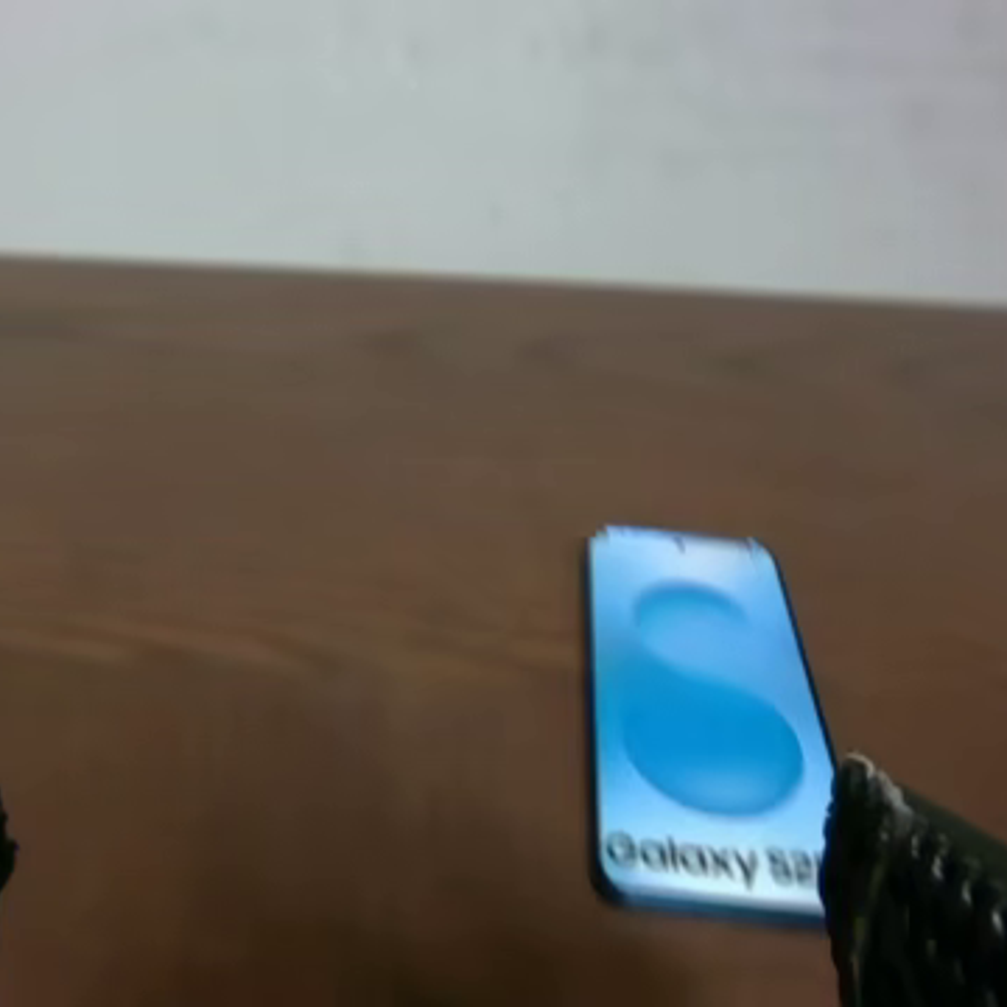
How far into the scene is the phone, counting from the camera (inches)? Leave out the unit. 10.9
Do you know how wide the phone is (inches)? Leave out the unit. 2.9
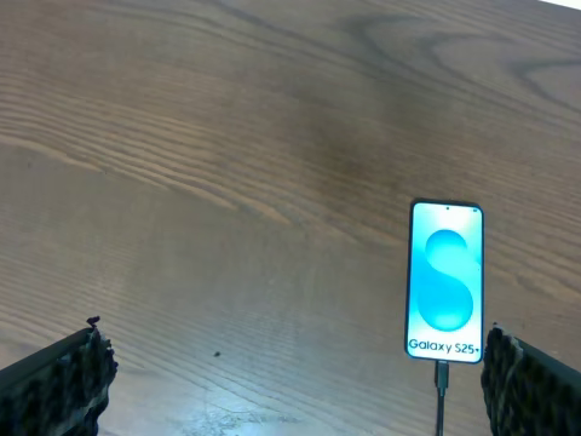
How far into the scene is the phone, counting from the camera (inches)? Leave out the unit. 15.6
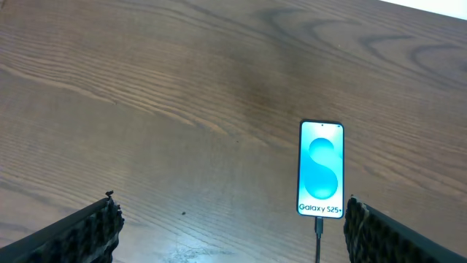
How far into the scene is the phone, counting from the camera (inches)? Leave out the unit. 15.3
